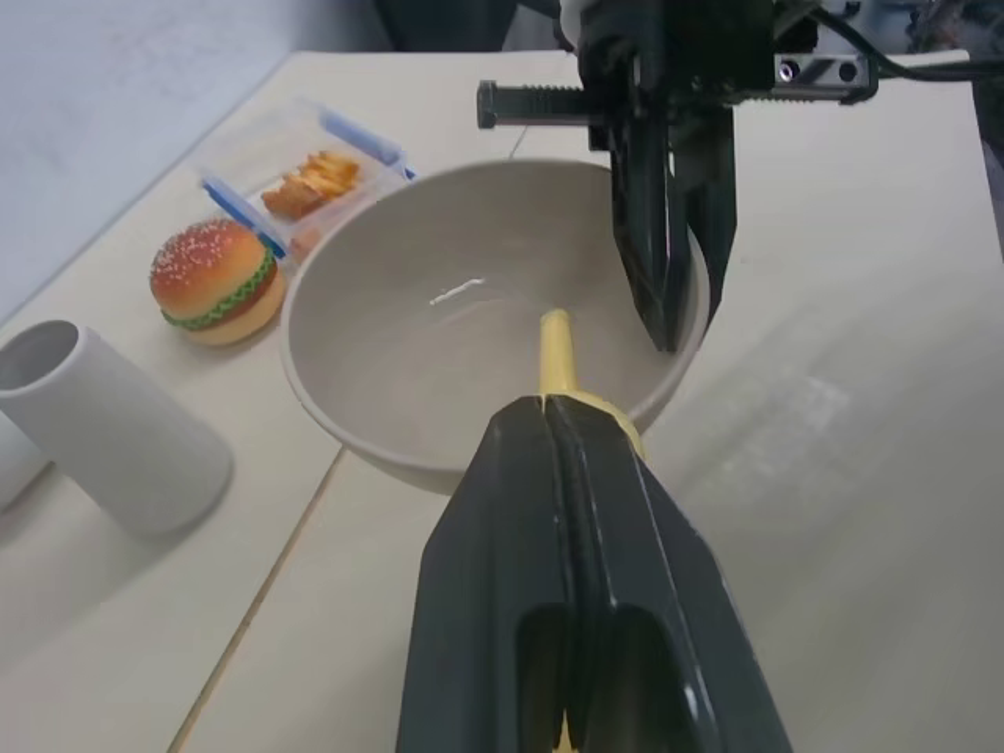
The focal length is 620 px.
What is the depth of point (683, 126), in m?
0.18
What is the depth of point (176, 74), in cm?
68.0
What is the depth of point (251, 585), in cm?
35.1
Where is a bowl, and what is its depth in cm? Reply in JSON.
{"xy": [413, 312], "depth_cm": 22.9}
